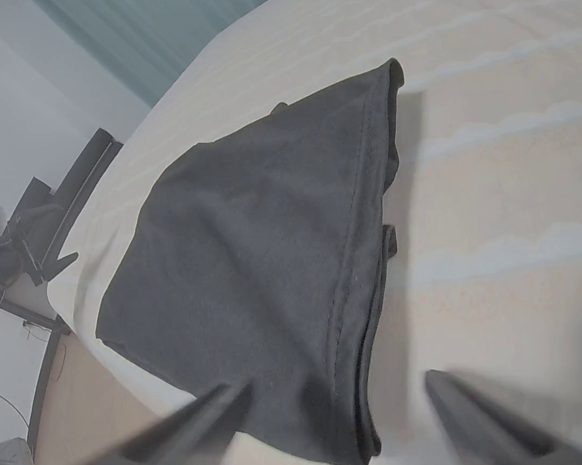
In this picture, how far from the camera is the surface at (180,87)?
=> Roughly 33.8 in.
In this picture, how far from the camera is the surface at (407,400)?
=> Roughly 3.7 in.
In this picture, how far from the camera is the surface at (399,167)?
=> Roughly 6.1 in.
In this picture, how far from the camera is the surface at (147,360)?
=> Roughly 8.4 in.
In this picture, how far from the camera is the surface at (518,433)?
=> Roughly 2.1 in.
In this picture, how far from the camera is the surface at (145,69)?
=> Roughly 78.5 in.
